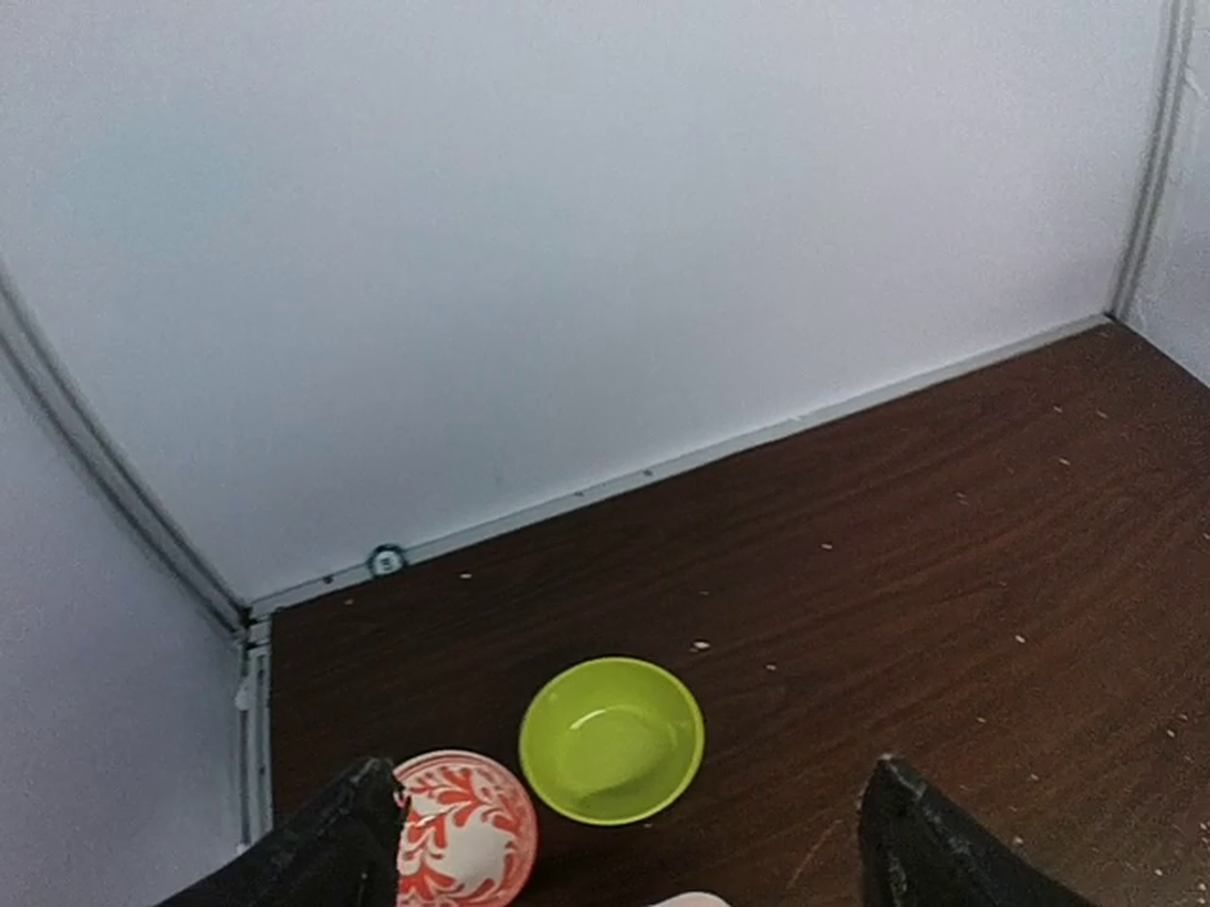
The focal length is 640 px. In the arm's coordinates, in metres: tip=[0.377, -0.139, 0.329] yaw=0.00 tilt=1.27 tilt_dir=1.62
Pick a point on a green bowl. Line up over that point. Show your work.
Green bowl: at (615, 728)
Spot straight below the gripper: below the picture
Gap right in the picture ≈ -0.050 m
Gap up in the picture ≈ 0.154 m
Picture right, in the arm's axes = (cos(yaw), sin(yaw)) = (cos(0.00), sin(0.00)) = (1.000, 0.000)
Picture up, in the arm's axes = (-sin(yaw), cos(yaw)) = (0.000, 1.000)
Move = gap right · picture right + gap up · picture up = -0.050 · (1.000, 0.000) + 0.154 · (0.000, 1.000) = (-0.050, 0.154) m
Goal = tip + move = (0.377, -0.139) + (-0.050, 0.154) = (0.327, 0.015) m
Length of the move = √((-0.050)² + 0.154²) = 0.162 m
Already lined up (within 0.02 m)? 0.162 ≥ 0.02, so no
